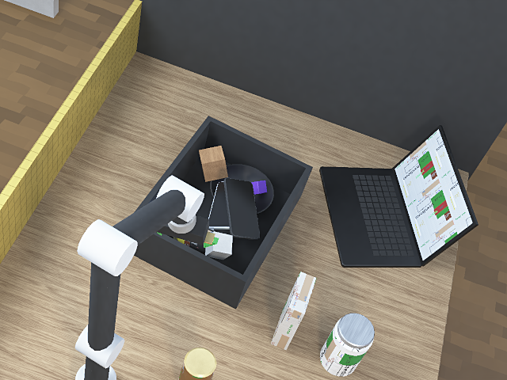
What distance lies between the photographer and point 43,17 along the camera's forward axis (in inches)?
131.24

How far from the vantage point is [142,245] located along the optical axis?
179.9 cm

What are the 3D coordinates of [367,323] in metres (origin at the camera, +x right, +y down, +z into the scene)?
(0.245, 0.287, 1.683)

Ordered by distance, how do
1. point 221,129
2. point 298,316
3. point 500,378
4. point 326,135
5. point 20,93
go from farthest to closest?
point 20,93 > point 500,378 > point 326,135 > point 221,129 > point 298,316

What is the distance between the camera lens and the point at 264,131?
2.182 m

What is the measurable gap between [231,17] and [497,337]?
1.524 meters

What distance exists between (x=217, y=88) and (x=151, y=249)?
0.642 meters

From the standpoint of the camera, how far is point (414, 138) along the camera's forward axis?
7.259ft

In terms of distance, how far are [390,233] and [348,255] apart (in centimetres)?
14.7

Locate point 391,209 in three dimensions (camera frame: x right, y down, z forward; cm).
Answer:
(36.8, 5.2, 208.1)

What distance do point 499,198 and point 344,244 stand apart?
4.826 ft

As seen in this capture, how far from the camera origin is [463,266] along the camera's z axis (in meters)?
2.955

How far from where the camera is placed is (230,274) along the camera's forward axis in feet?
5.655

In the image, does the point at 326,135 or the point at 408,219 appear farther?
the point at 326,135

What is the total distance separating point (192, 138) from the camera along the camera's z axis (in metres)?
1.948

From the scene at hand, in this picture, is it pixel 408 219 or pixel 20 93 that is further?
pixel 20 93

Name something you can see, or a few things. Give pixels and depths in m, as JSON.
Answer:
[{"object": "laptop", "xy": [398, 207], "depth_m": 2.090}, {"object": "box", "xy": [293, 310], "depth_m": 1.646}]

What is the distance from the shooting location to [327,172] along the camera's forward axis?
2.117 meters
